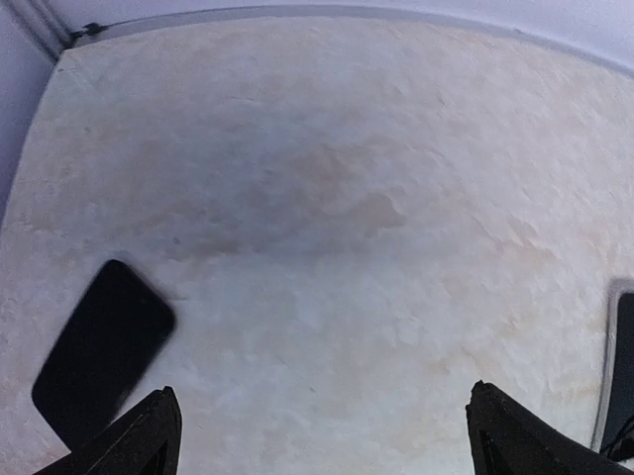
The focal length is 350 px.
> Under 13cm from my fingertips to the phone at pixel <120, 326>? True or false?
False
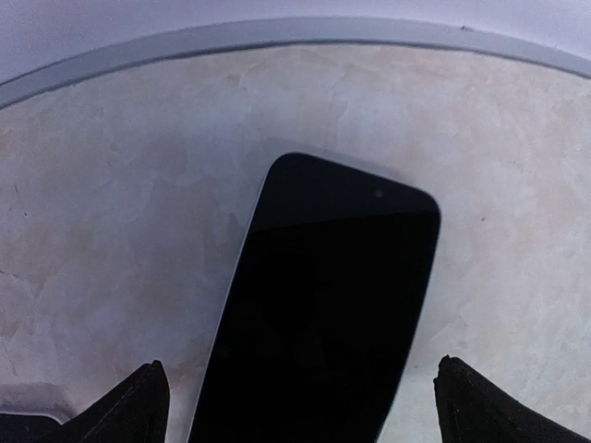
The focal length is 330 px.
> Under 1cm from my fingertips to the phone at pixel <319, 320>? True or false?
False
